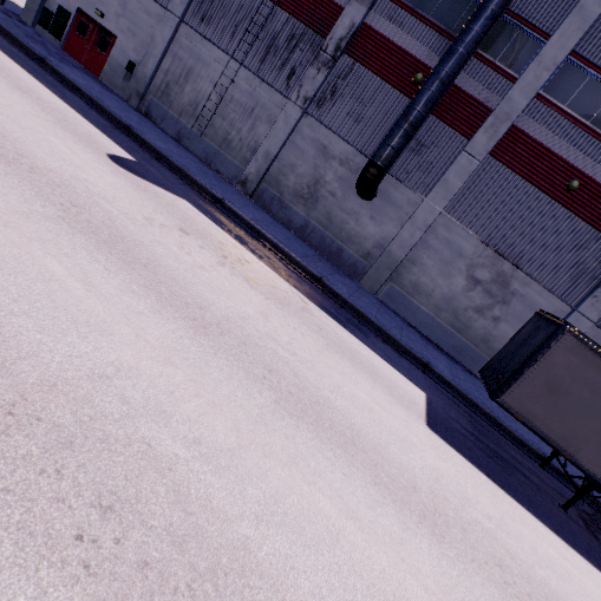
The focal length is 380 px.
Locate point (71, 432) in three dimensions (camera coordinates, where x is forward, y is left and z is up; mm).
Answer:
(3658, 2155, -1252)

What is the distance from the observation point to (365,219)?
1795 cm

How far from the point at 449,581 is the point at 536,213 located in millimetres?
15462

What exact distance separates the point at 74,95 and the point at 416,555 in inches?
747

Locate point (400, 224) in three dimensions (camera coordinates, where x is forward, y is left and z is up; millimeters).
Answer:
(17524, -4737, 3531)

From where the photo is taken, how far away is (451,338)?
1752 centimetres

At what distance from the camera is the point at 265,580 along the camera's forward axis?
3566 millimetres

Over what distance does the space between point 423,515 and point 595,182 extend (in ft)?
52.3

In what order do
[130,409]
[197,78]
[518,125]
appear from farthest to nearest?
[197,78] → [518,125] → [130,409]

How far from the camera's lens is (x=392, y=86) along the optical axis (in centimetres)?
1683

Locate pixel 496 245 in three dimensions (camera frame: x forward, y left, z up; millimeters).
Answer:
(16431, -8730, 2457)

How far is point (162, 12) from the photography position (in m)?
19.6

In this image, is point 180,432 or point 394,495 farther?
point 394,495

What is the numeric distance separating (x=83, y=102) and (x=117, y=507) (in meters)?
17.0

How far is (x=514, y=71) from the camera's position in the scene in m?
15.5

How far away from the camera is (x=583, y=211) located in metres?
15.3

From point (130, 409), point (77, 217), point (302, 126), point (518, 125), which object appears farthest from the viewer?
point (302, 126)

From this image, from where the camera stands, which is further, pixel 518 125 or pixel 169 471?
pixel 518 125

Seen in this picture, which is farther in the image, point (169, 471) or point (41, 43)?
point (41, 43)

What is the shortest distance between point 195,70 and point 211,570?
21835 mm

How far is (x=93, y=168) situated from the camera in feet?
32.7

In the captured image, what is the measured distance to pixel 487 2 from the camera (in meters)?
13.8

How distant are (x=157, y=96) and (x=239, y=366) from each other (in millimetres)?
19376
